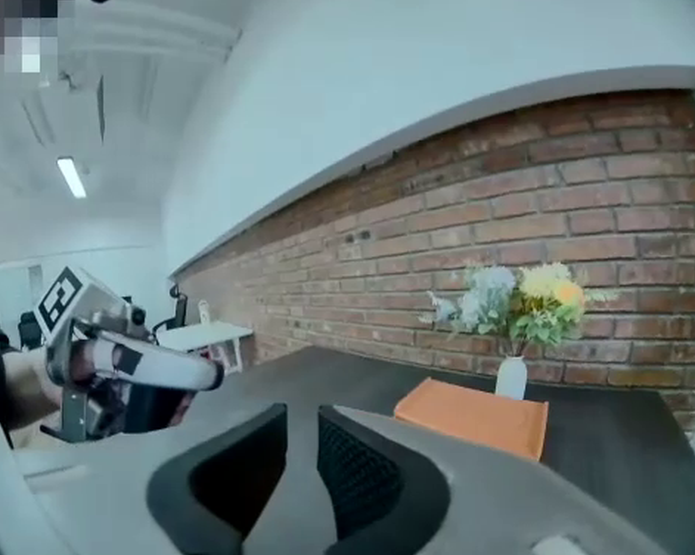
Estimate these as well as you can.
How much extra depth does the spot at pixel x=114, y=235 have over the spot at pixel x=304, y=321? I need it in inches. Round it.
Roughly 62 inches.
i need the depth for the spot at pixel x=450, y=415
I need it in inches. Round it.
Roughly 13 inches.
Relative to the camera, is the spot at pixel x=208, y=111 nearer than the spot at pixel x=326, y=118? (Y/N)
N.
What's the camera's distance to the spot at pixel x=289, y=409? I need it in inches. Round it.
Roughly 19 inches.
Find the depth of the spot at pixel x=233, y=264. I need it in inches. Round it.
Roughly 60 inches.
